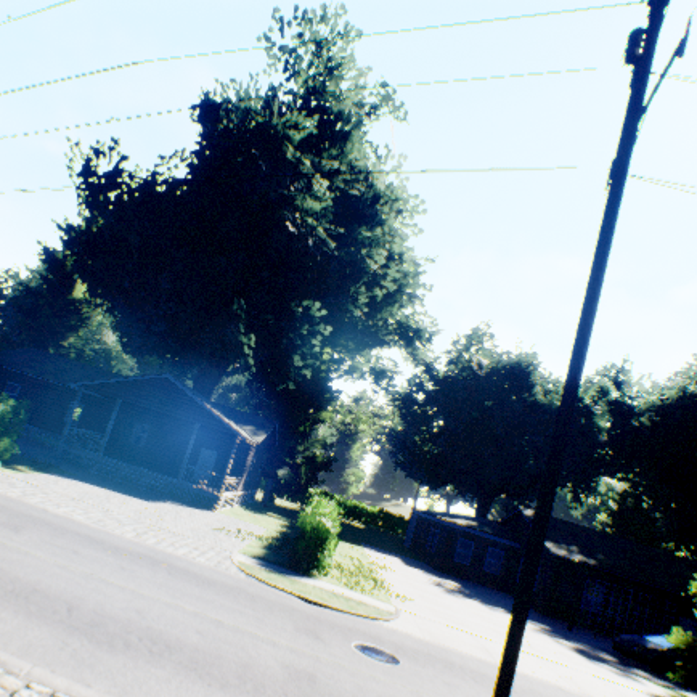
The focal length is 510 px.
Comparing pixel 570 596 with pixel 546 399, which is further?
pixel 546 399

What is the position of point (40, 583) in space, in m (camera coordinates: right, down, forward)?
(-5.93, 4.54, 8.95)

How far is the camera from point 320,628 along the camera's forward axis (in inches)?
485

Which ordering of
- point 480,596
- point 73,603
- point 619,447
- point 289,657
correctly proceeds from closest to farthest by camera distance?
point 73,603
point 289,657
point 480,596
point 619,447

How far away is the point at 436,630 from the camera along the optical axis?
16.2 metres

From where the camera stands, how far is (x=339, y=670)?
992 cm

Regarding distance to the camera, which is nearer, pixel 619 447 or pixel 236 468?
pixel 236 468

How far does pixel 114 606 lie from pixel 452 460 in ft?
165

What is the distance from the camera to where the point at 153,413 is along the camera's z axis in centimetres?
3367

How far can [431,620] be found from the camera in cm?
1771

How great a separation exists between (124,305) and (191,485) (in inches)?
605

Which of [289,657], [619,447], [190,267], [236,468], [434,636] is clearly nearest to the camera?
[289,657]

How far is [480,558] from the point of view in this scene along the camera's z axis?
34940mm

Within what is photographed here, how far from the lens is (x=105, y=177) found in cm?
2956

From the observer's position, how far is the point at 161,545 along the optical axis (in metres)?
15.3

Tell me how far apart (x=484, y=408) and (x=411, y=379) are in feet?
27.9

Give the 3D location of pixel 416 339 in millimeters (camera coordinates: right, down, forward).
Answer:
(6356, -677, 51485)

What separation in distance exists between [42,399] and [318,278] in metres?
22.6

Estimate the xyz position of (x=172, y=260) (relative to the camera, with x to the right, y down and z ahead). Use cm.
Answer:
(-1107, -541, 3149)

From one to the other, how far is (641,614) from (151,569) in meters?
29.0

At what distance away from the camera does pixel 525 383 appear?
54.7 metres

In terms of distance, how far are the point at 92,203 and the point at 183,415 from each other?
49.8ft

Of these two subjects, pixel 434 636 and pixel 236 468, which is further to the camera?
pixel 236 468
